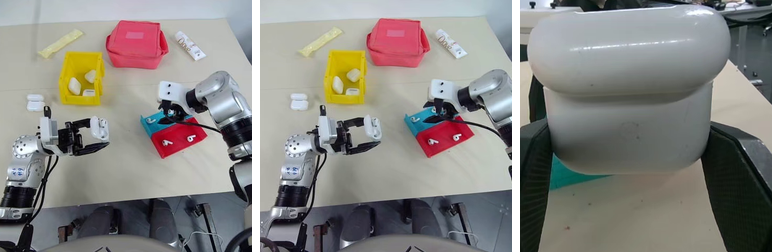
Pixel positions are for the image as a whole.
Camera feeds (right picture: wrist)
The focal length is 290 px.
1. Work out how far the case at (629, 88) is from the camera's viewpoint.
~76mm
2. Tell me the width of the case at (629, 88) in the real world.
~51mm
